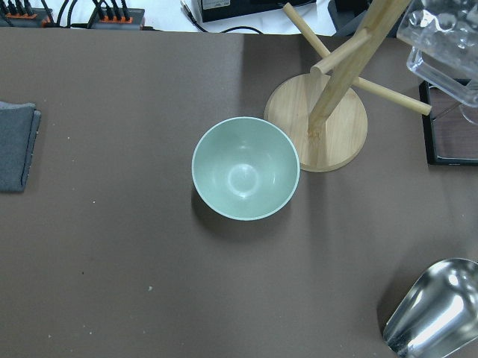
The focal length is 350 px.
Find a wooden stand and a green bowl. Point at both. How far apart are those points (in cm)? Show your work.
Wooden stand: at (316, 107), depth ≈ 45.2 cm
Green bowl: at (246, 169), depth ≈ 47.6 cm
Difference across the image ≈ 12.1 cm
Depth difference = 47.6 − 45.2 = 2.4 cm
Distance = √(difference across the image² + depth difference²) = √(12.1² + 2.4²) = 12.3 cm
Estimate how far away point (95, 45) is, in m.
0.53
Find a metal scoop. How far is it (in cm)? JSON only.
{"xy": [434, 322], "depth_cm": 43.0}
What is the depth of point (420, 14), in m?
0.23
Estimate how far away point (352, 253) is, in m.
0.46
